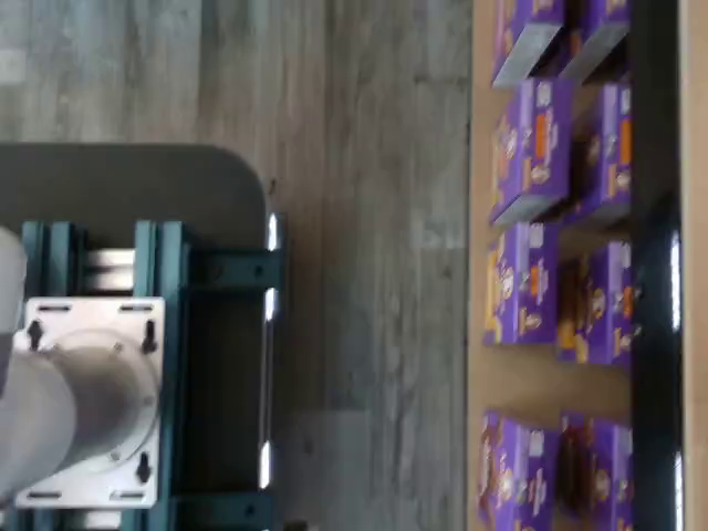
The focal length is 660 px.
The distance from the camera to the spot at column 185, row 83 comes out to 1068 millimetres.
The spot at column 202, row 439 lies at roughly 677 millimetres from the camera.
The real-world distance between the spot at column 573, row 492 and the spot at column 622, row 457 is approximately 147 millimetres.
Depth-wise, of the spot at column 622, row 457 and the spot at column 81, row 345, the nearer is the spot at column 81, row 345.
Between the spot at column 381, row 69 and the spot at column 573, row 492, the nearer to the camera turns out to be the spot at column 573, row 492.
